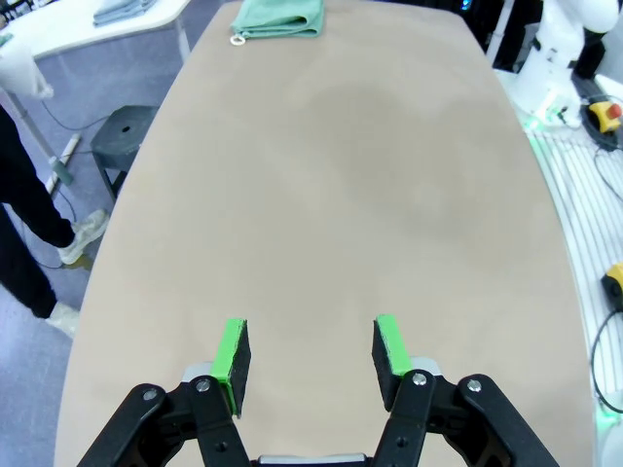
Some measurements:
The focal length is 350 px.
**Give me the depth of the green towel @ (280, 17).**
about 614 mm

**Give me the depth of the surface at (599, 244).**
about 541 mm

**Give me the depth of the surface at (161, 255).**
about 382 mm

**Give me the depth of the surface at (292, 451).**
about 280 mm

**Give me the depth of the surface at (453, 266).**
about 372 mm

